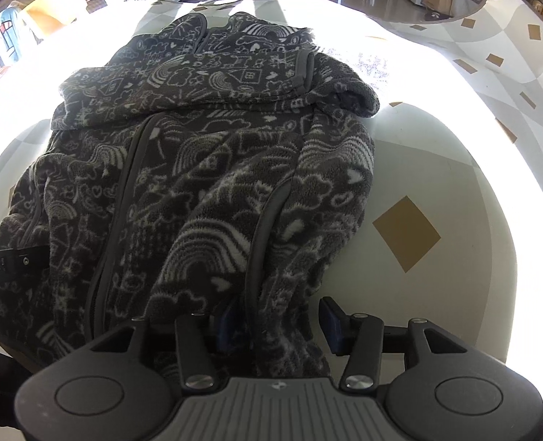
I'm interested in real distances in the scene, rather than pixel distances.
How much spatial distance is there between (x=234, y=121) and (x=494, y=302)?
0.246 metres

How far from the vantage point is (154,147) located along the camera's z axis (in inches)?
6.93

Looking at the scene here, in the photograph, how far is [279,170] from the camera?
13.6 cm

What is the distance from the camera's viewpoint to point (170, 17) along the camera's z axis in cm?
55.2

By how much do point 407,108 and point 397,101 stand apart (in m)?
0.013

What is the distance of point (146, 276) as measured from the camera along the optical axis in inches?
5.60

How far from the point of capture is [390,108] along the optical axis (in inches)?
9.31

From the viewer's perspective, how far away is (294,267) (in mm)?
114

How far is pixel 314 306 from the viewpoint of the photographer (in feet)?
0.466

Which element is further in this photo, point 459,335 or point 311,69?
point 311,69

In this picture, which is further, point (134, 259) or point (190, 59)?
point (190, 59)

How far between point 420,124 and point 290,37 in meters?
0.197

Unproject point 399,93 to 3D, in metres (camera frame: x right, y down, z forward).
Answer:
(0.139, -0.143, 0.252)

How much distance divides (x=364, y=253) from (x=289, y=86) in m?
0.153

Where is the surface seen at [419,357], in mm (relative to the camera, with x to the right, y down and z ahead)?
(41, 37, 60)

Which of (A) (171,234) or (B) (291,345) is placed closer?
(B) (291,345)

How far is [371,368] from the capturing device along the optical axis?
0.060 meters

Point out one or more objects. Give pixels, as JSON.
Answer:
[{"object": "jacket", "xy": [203, 167]}]
